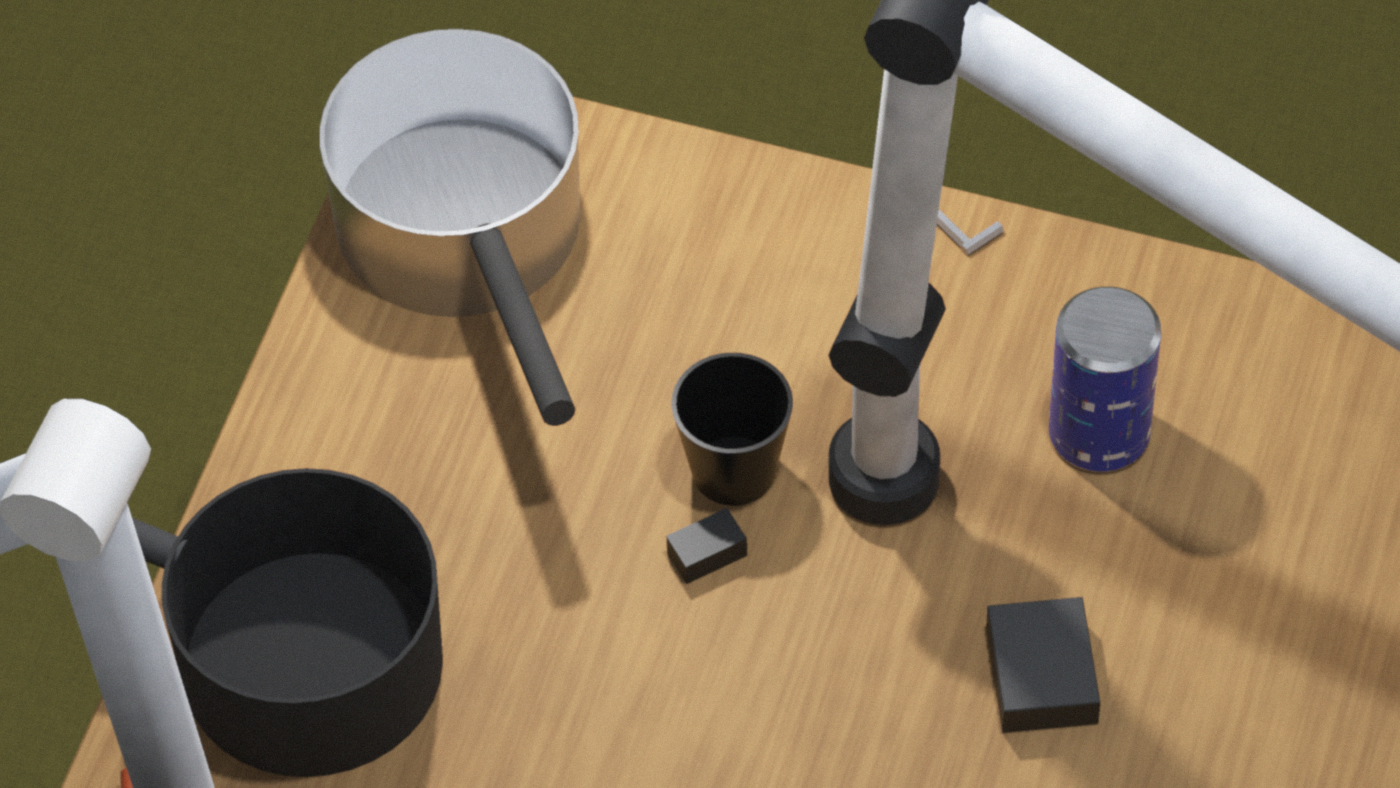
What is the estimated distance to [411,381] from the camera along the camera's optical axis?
122.52 inches

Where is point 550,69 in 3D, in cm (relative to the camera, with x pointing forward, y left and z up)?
(313.5, 9.9, 21.5)

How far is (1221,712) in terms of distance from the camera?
2.959m

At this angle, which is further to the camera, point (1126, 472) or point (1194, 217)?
point (1126, 472)

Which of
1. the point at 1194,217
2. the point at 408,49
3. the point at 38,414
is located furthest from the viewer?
the point at 38,414

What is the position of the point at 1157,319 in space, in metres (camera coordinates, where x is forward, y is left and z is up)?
(2.982, -0.288, 0.047)

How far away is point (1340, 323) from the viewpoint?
312.4 centimetres

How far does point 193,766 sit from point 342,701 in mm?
262

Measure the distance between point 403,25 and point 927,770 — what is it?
1.333 m

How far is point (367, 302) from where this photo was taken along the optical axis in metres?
3.148

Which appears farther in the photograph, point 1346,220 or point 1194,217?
point 1346,220

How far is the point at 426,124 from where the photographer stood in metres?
3.226

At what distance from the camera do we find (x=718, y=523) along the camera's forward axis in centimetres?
302.0

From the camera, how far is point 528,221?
10.105 ft

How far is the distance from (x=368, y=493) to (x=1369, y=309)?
67.4 centimetres

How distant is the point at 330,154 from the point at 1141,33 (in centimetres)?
112.7

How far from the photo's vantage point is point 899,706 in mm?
2966

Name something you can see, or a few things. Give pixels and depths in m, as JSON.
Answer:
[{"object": "block", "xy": [706, 545], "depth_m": 3.011}, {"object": "pot", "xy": [302, 620], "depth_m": 3.005}]
